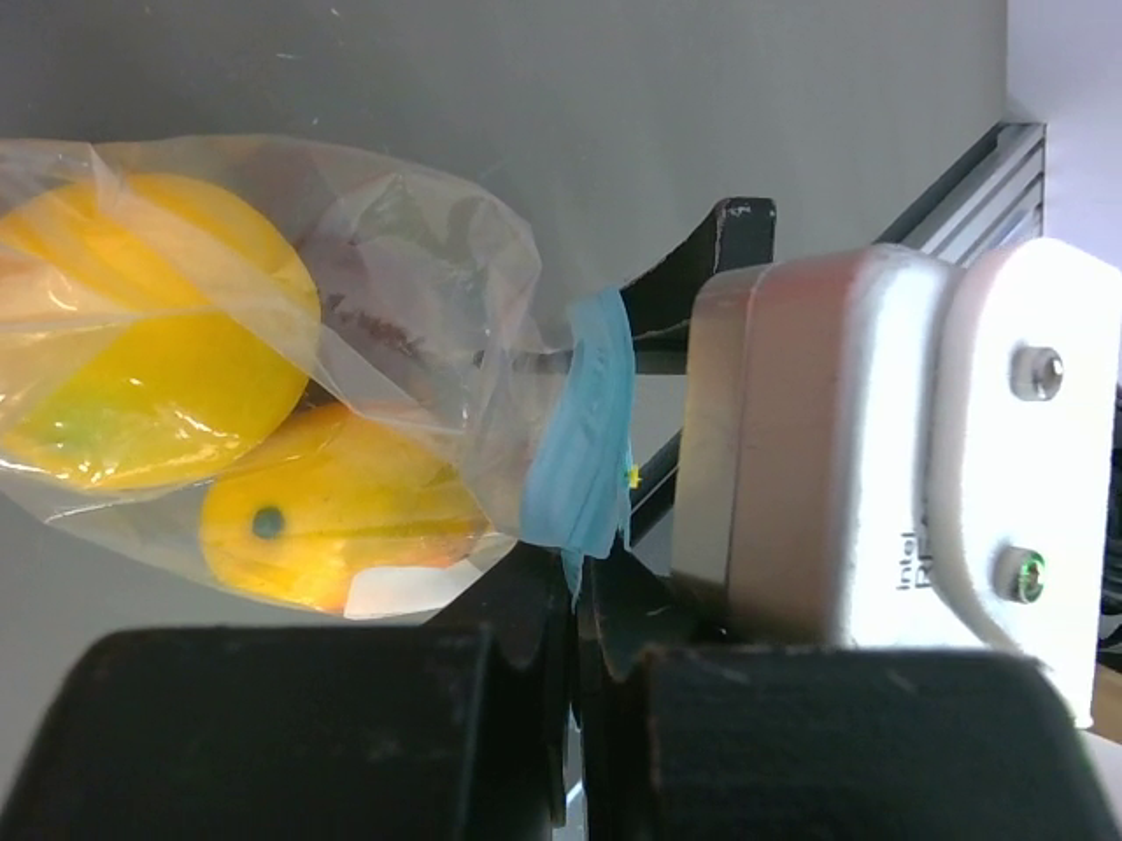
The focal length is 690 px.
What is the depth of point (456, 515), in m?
0.16
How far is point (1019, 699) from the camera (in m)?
0.03
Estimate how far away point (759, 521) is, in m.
0.07
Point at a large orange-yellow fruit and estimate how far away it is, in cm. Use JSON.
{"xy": [340, 498], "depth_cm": 15.8}
